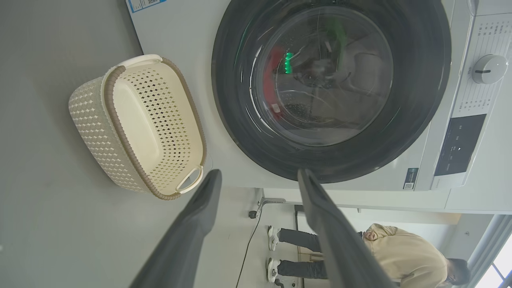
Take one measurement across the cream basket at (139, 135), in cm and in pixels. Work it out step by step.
Actual span ~ 20.2 cm
Edge pixels: (96, 160), (193, 105)
Span in the image = sqrt((193 - 96)**2 + (160 - 105)**2) = 112 px
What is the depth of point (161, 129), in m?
0.46
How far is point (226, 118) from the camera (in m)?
0.41
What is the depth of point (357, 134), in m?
0.40
